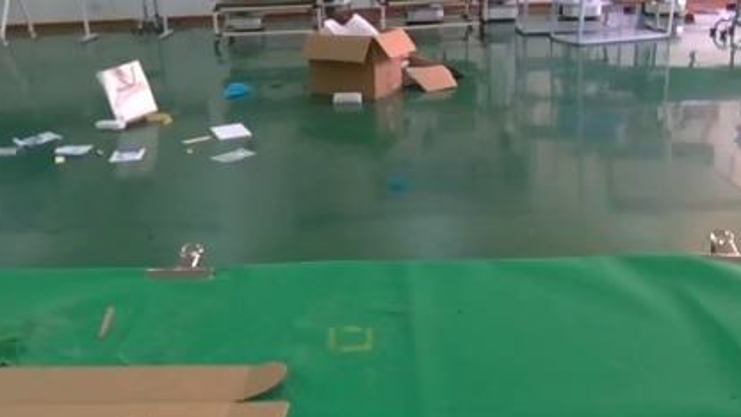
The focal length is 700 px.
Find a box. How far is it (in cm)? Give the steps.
Location: (348, 63)
Endpoints: (309, 65), (401, 65)
Size in pixels = 401 - 309 = 92 px
Actual size: about 57.6 cm
Distance from the camera = focal length * actual size / size in pixels = 700 * 57.6 / 92 = 438.3 cm
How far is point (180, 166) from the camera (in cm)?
345.0
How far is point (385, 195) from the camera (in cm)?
309.3
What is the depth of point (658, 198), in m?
3.047
